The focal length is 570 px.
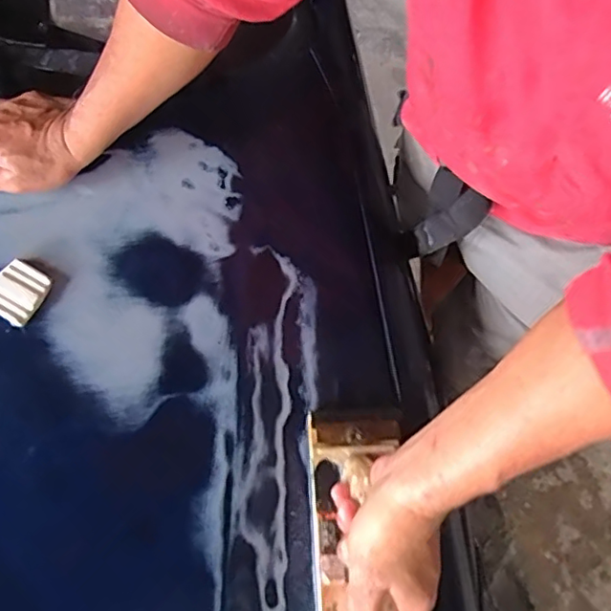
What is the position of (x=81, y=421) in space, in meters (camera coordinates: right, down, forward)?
(-0.200, 0.101, 0.506)

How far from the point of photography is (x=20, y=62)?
51.8 cm

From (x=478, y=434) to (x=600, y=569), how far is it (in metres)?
1.806

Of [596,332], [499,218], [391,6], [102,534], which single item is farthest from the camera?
[391,6]

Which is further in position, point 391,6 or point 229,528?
point 391,6

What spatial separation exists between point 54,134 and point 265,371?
29.6cm

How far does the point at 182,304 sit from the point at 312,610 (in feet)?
0.948

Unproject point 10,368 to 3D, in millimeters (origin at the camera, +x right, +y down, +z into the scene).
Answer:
(-264, 56, 495)

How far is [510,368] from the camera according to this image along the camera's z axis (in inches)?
16.39

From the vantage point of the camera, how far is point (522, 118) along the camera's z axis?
13.21 inches

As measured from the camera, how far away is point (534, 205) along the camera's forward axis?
419 mm

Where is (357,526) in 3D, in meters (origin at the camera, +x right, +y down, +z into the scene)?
(0.035, 0.163, 0.474)

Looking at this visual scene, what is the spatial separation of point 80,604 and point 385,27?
245.6cm

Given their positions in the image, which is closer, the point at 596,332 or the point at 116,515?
the point at 596,332

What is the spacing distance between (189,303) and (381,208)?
257 mm

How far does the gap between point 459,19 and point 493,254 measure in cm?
37.4

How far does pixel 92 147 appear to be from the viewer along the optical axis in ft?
1.576

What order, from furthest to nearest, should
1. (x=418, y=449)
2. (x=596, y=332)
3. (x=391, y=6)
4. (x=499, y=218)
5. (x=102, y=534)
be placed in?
(x=391, y=6)
(x=499, y=218)
(x=102, y=534)
(x=418, y=449)
(x=596, y=332)

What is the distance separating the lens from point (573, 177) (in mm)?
370

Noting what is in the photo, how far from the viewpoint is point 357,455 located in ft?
1.788

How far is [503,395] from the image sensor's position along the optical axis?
414 millimetres

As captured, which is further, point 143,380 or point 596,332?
point 143,380

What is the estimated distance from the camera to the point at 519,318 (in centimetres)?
67.6
